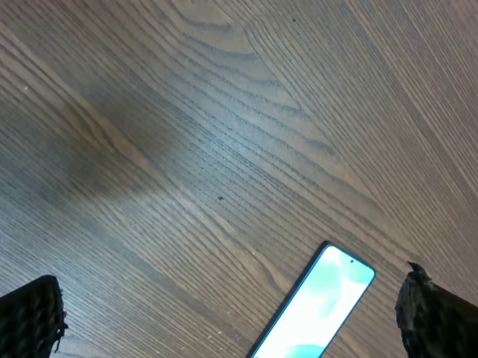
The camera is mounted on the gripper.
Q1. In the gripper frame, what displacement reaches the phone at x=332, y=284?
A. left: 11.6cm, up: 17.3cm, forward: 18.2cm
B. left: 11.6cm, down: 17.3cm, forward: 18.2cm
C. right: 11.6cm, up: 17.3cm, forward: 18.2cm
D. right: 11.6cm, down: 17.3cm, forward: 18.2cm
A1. D

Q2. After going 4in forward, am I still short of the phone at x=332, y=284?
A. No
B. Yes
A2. B

